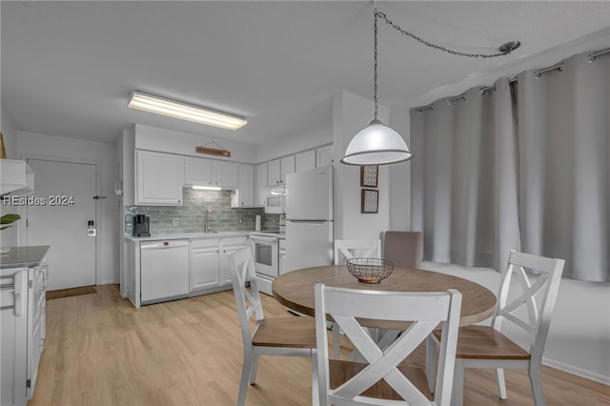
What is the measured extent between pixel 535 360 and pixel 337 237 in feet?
5.99

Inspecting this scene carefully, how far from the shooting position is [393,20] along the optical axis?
1880mm

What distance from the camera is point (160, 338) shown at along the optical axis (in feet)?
9.08

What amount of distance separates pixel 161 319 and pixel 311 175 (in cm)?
235

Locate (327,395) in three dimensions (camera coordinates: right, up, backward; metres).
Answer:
(0.08, -0.69, -1.02)

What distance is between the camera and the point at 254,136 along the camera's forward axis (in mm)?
4621

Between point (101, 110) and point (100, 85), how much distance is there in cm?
80

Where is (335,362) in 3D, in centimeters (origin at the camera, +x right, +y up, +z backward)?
(15, -78, -140)

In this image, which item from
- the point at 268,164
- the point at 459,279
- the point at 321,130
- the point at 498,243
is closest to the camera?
the point at 459,279

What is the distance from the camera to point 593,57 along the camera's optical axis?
203 centimetres

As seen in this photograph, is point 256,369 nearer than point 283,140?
Yes

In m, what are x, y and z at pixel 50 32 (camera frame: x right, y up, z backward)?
(-1.71, 1.14, -1.93)

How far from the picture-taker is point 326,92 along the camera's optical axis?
2.99 m

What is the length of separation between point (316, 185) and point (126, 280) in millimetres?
3129

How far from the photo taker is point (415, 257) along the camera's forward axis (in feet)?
9.26

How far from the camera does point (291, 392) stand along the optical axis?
1.95 m

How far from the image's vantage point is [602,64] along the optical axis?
2004 millimetres

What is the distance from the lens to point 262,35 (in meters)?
2.00

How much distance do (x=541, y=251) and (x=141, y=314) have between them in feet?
13.4

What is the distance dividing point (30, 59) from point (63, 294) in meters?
3.50

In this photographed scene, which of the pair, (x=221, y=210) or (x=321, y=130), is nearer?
(x=321, y=130)

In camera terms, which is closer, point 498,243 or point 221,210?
point 498,243

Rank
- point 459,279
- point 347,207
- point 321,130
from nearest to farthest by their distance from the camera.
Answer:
point 459,279 → point 347,207 → point 321,130
